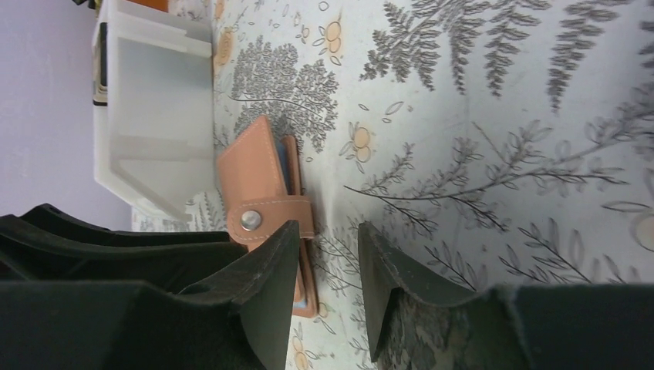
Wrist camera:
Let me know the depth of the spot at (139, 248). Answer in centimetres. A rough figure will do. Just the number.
19
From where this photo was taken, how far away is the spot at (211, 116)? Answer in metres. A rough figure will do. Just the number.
0.29
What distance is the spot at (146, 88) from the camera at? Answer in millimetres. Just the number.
250
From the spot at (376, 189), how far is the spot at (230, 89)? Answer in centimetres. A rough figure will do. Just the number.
17
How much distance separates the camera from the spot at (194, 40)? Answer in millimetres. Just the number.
273
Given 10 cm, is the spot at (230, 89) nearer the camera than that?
no
